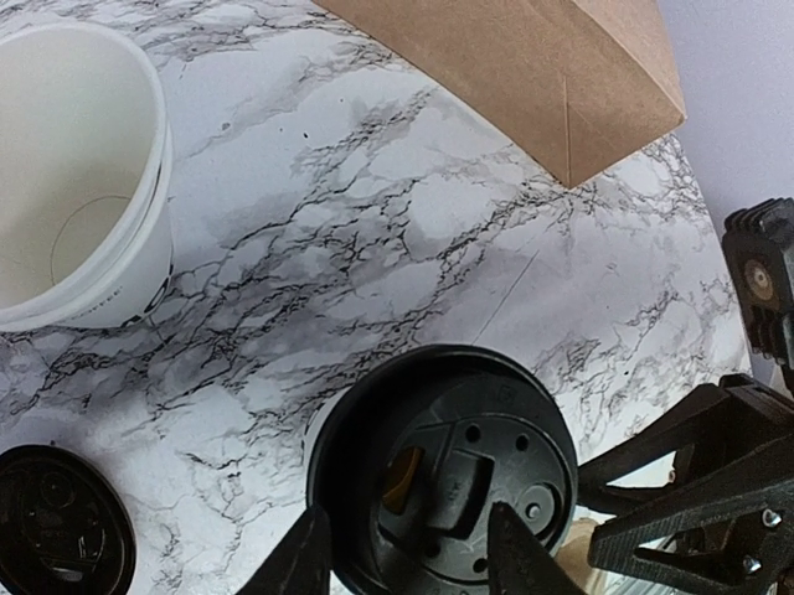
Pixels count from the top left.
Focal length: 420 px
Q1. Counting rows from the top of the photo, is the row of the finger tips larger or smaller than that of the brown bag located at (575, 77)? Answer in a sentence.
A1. The row number is larger for the finger tips.

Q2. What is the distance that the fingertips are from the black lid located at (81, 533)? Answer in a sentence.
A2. From the fingertips, the distance to the black lid located at (81, 533) comes to 18.1 cm.

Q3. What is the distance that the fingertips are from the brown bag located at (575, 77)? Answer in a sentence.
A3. From the fingertips, the distance to the brown bag comes to 26.6 cm.

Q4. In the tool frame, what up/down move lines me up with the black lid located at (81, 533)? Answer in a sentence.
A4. The gripper's vertical error to the black lid located at (81, 533), expressed in its own frame, is 7.7 cm down.

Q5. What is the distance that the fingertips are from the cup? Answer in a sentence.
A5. From the fingertips, the distance to the cup comes to 17.5 cm.

